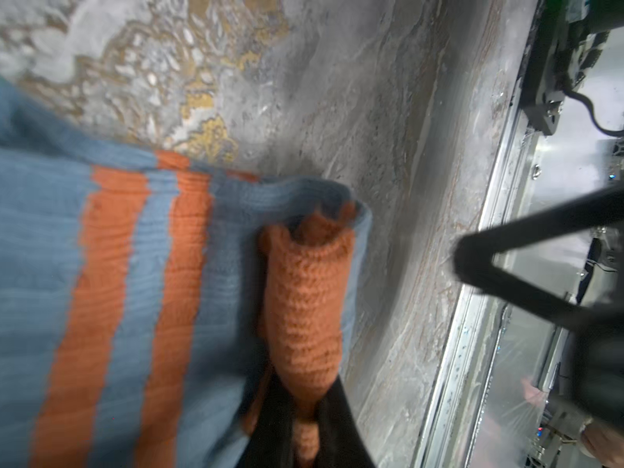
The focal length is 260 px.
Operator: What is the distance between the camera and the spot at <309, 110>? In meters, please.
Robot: 0.085
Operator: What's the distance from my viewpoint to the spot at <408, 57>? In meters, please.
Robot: 0.109
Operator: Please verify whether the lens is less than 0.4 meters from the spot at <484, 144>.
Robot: Yes.
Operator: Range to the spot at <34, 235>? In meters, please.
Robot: 0.045
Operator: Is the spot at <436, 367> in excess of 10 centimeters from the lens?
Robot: Yes.
